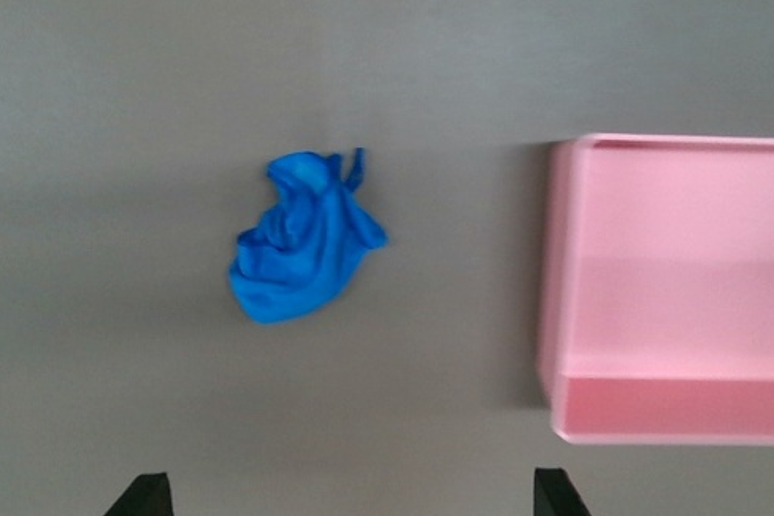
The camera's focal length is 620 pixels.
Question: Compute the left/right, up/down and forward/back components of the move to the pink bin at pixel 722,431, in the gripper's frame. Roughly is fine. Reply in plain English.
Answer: Measured from the fingertips in gripper coordinates, the pink bin at pixel 722,431 lies 28 centimetres right, 12 centimetres down and 32 centimetres forward.

